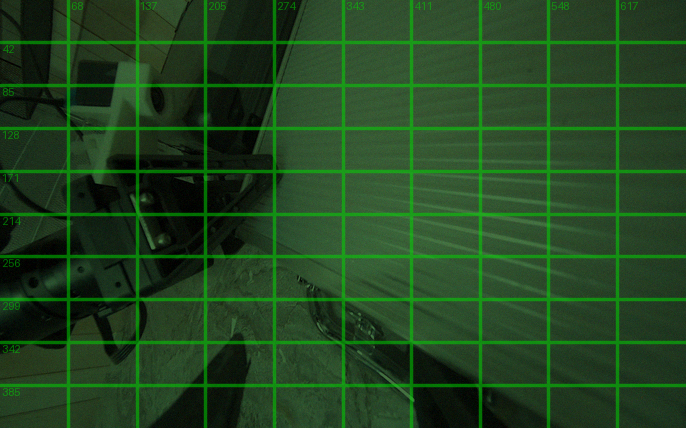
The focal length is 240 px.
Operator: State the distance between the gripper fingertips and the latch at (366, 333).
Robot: about 6 centimetres
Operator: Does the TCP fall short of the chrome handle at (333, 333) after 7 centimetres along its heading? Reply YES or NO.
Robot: NO
